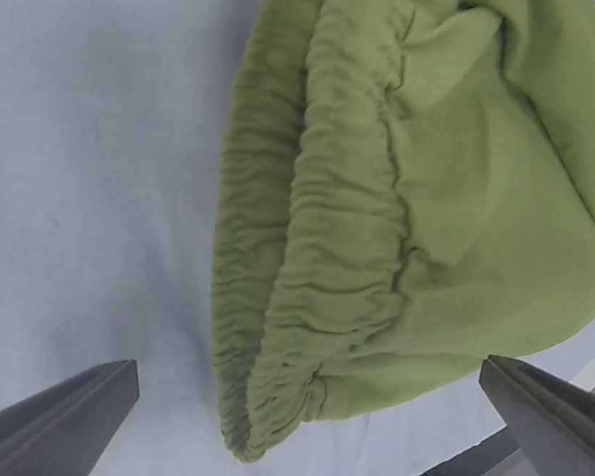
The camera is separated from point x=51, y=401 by 0.067 m.
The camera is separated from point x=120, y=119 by 0.093 m.
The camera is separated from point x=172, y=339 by 0.107 m.
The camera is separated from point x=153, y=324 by 0.103 m.
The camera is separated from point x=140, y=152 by 0.097 m.
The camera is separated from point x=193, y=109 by 0.103 m.
